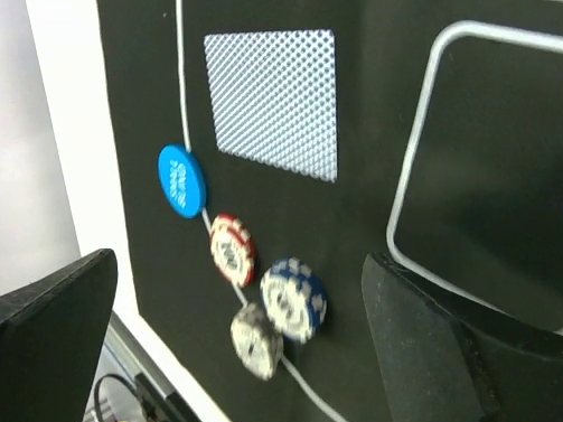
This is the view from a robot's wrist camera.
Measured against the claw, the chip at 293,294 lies right.
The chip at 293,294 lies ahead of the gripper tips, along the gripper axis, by 2.9 centimeters.
